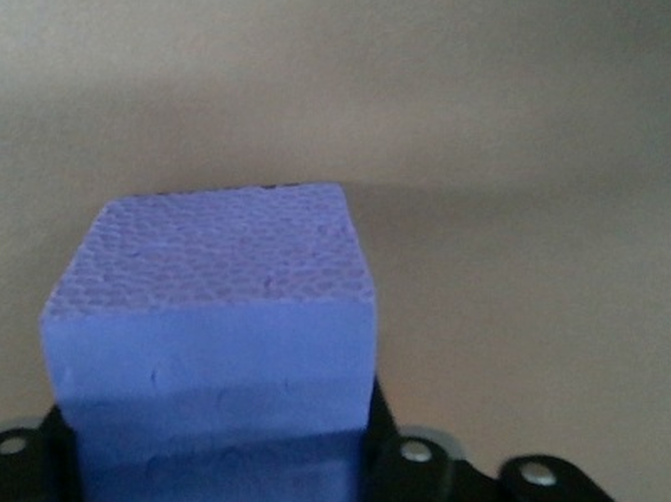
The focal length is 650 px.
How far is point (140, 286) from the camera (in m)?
0.120
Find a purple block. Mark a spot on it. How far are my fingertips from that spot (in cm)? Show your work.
Where the fingertips would meet: at (230, 407), depth ≈ 16.4 cm
Purple block: at (207, 318), depth ≈ 11.2 cm
Forward = object depth - fingertip depth = 11.2 - 16.4 = -5.2 cm
Right of the fingertips ≈ -0.1 cm
Down from the fingertips ≈ -3.5 cm
Distance = √(forward² + right² + down²) = √((-5.2)² + (-0.1)² + (-3.5)²) = 6.3 cm
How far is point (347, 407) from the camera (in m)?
0.119
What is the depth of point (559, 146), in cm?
16.4
